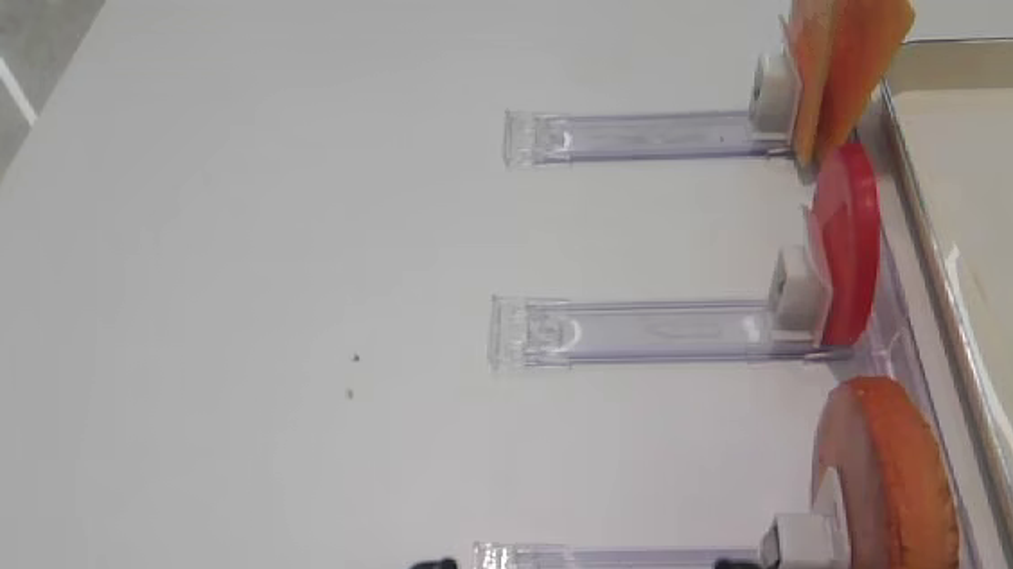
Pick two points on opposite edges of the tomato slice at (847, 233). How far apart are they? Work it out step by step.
Actual size ~ 7.5 cm
Edges: (840, 148), (856, 340)
Size in the image = sqrt((856 - 840)**2 + (340 - 148)**2) = 193 px
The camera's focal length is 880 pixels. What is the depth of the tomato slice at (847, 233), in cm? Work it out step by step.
Distance = focal length * actual size / size in the image = 880 * 7.5 / 193 = 34.2 cm
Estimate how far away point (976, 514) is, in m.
0.338
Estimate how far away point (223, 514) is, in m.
0.352
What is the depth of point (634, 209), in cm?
44.6
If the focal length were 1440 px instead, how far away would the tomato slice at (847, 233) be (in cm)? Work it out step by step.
Distance = focal length * actual size / size in the image = 1440 * 7.5 / 193 = 56.0 cm
